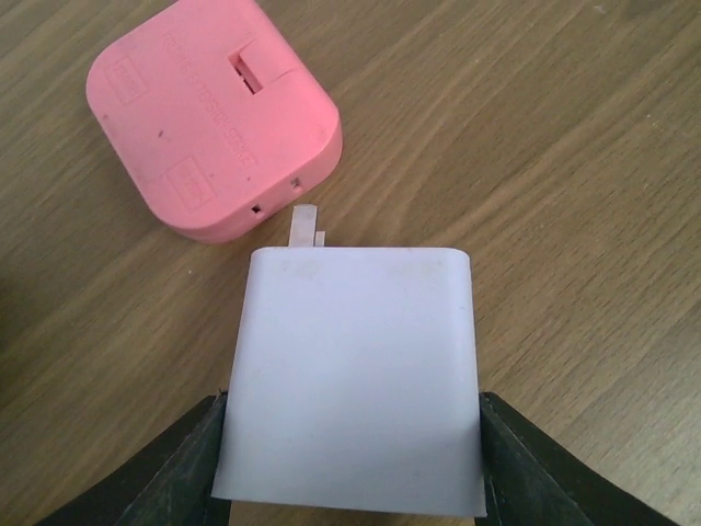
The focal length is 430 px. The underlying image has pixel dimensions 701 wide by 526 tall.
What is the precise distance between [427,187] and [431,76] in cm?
3.6

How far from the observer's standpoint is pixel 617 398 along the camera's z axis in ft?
0.352

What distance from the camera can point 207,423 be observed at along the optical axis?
3.12 inches

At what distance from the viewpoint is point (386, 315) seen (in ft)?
0.292

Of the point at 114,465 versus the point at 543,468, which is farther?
the point at 114,465

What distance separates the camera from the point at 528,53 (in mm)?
128

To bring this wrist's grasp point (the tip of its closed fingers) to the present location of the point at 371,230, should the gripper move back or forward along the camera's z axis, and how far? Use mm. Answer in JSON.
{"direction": "forward", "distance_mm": 26}

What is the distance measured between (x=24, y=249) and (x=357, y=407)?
116mm

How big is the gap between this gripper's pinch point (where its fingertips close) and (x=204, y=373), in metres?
0.047

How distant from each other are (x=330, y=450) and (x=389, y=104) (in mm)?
97

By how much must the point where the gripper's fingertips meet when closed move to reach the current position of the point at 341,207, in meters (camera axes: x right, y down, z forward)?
(-0.003, -0.051, 0.028)

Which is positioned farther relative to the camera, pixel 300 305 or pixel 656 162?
pixel 656 162

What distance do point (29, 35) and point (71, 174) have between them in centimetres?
5.6

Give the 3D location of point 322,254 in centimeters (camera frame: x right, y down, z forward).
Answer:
(-0.6, -0.3, 9.6)

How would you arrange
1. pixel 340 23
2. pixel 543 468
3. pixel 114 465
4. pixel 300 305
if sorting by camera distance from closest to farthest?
pixel 543 468, pixel 300 305, pixel 114 465, pixel 340 23

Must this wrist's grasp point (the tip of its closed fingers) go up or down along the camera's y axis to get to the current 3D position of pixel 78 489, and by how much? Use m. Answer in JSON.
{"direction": "down", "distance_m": 0.026}

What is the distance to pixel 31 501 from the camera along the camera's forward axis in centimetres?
11.5

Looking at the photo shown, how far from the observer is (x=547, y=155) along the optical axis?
0.121 meters

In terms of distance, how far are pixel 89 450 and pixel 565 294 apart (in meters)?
0.136

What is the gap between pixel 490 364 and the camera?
11.2 cm

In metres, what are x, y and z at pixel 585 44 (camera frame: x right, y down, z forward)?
(0.070, -0.066, 0.126)

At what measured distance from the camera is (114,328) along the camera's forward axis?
0.123 metres

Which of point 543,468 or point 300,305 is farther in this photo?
point 300,305

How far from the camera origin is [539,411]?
0.108 metres

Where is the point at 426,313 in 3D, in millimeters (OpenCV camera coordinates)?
(16, 10, 89)

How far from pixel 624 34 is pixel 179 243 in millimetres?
145

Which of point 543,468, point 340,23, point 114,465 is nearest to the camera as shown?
point 543,468
